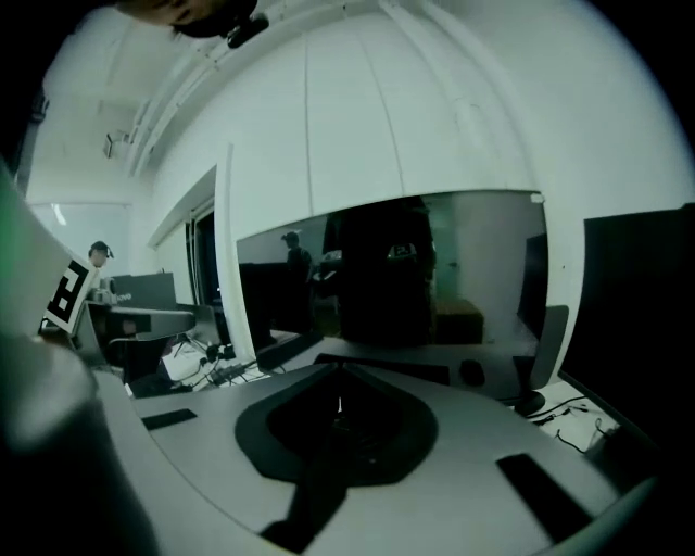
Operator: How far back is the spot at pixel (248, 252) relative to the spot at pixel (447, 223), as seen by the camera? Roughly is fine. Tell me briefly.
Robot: 14cm behind.
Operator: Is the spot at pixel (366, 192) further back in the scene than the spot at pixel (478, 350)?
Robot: yes
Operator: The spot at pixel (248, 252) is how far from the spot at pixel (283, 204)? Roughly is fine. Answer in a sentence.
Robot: My estimate is 30cm.
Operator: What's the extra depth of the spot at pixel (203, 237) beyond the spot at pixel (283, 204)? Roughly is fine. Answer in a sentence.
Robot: It's 58cm farther away.
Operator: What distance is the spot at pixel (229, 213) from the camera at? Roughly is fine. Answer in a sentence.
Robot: It's roughly 65cm from the lens.
